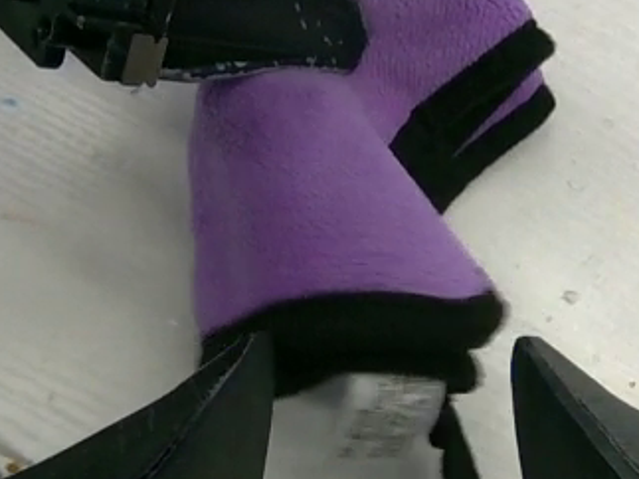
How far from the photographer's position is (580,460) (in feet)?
0.310

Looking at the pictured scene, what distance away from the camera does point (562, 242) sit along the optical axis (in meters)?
0.235

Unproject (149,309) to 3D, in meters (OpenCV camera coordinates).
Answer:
(-0.048, 0.020, 0.228)

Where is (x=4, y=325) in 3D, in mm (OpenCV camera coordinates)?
(-88, 24, 226)

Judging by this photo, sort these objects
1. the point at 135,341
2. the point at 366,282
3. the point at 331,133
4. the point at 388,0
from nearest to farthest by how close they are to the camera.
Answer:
the point at 366,282 < the point at 331,133 < the point at 388,0 < the point at 135,341

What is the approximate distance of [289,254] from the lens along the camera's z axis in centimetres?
16.2

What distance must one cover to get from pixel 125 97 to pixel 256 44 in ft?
0.258

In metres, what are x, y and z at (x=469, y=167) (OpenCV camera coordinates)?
(0.046, -0.022, 0.234)

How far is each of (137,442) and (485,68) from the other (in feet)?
0.485

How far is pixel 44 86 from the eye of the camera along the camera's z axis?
24.4 cm

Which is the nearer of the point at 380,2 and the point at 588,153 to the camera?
the point at 380,2

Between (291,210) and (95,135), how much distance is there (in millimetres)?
100

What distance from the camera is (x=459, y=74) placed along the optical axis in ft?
0.683

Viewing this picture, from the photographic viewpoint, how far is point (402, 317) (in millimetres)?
156

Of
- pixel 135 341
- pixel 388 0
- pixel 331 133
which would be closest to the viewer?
pixel 331 133

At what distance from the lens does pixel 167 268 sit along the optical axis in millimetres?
231

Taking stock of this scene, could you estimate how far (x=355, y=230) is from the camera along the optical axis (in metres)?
0.162

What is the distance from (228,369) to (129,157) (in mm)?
129

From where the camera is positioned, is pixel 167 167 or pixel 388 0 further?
pixel 167 167

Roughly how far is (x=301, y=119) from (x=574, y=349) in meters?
0.111

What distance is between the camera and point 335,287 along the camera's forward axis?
156mm

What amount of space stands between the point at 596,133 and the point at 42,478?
207mm

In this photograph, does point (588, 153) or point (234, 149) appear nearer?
point (234, 149)
